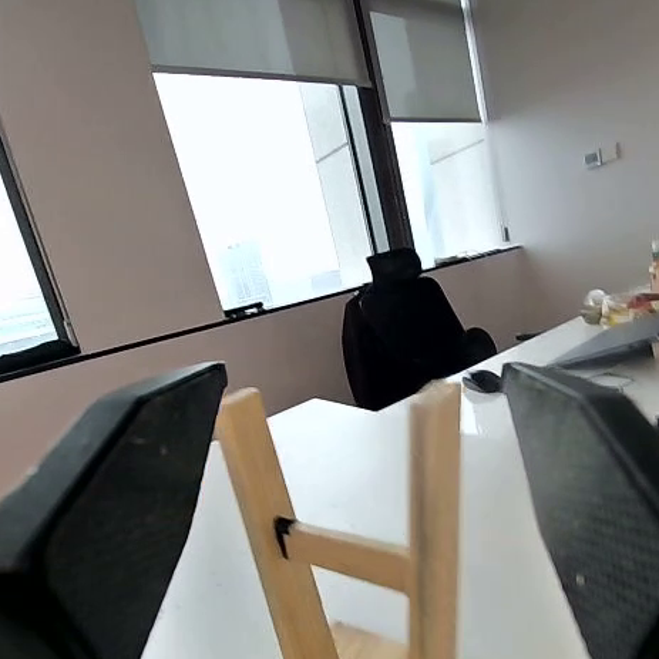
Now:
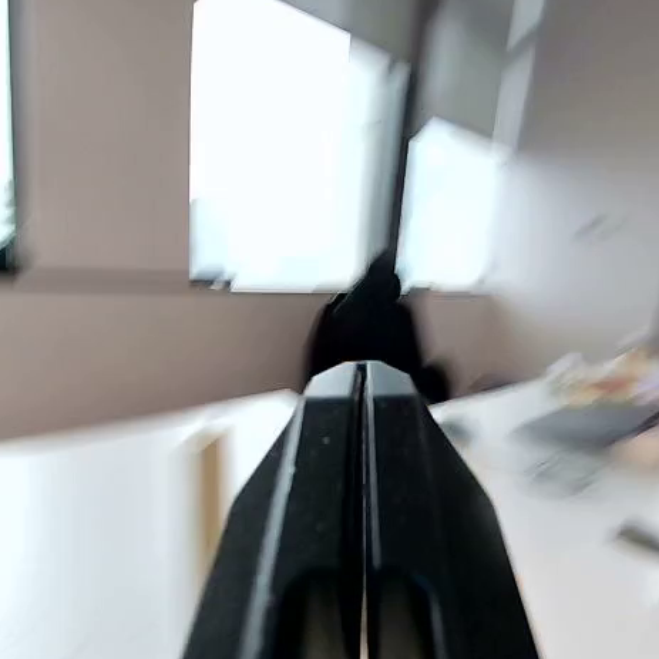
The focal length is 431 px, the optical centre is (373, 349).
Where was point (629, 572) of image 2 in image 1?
out of view
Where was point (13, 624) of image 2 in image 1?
hidden
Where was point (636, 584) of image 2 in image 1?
out of view
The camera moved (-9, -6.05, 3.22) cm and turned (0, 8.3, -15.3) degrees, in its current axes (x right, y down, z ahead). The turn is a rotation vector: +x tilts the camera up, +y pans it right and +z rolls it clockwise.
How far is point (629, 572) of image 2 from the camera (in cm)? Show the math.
Match in image 1: out of view, so can't triangulate
Depth ≈ 52.6 cm
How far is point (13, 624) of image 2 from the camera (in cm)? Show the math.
Match in image 1: hidden, so can't triangulate
Depth ≈ 38.5 cm
